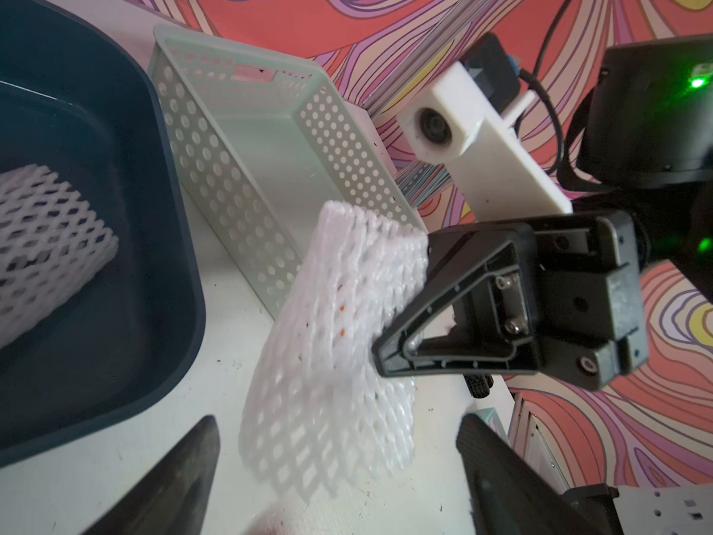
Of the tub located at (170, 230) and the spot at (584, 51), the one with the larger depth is the spot at (584, 51).
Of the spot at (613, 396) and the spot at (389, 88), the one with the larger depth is the spot at (389, 88).
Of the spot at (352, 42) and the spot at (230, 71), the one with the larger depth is the spot at (352, 42).
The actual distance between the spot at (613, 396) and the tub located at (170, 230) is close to 77.7 centimeters.
